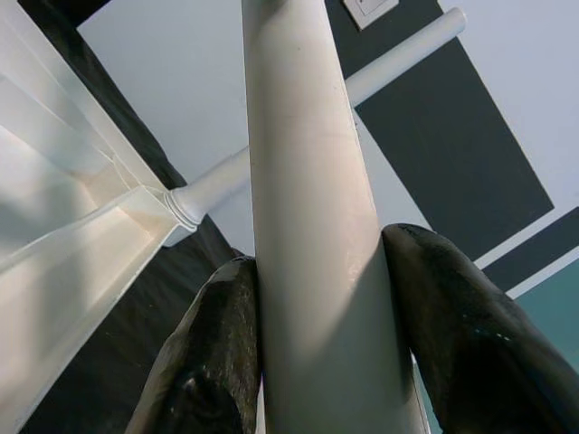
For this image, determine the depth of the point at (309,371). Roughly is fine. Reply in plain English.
In this image, the depth of the point at (309,371) is roughly 73 mm.

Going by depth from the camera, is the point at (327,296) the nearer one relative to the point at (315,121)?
Yes.

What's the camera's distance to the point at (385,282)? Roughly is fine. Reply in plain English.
The camera sees the point at (385,282) at a depth of 83 mm.

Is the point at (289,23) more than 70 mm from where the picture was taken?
Yes.

